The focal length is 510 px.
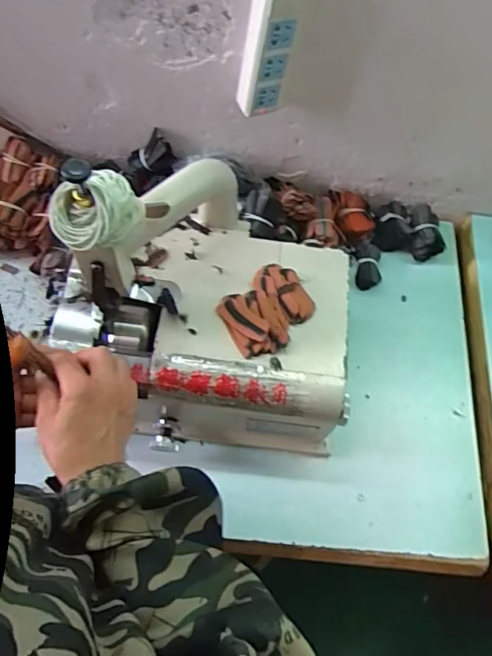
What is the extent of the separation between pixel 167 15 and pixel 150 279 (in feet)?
0.995

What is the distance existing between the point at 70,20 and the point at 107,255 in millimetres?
322

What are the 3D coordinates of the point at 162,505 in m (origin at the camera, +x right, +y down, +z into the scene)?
(-0.070, 0.150, 0.431)

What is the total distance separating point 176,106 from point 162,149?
62 mm

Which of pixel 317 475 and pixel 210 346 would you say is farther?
pixel 317 475

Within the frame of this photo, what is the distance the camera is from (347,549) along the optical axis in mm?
640

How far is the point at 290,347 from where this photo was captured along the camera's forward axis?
0.595 m

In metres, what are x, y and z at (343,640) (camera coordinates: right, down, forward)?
(0.253, 0.810, 1.324)

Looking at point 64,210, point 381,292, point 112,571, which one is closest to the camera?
point 112,571

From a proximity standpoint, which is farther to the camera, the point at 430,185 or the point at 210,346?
the point at 430,185

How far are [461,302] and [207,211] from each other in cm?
44.4

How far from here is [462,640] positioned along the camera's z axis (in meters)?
1.304

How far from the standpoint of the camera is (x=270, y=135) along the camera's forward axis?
0.741 metres

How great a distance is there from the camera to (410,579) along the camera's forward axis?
1376 millimetres

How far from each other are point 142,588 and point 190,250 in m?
0.390

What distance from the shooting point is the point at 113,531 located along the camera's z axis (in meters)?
0.391

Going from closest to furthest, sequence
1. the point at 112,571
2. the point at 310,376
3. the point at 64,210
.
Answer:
the point at 112,571
the point at 64,210
the point at 310,376

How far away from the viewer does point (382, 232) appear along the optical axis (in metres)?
0.811

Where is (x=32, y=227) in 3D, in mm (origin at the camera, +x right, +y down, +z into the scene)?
(-296, -139, 709)

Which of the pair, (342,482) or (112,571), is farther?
(342,482)

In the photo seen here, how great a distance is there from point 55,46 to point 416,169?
538 millimetres

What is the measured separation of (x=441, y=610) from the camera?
1340 mm

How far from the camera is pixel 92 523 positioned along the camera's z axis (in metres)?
0.383
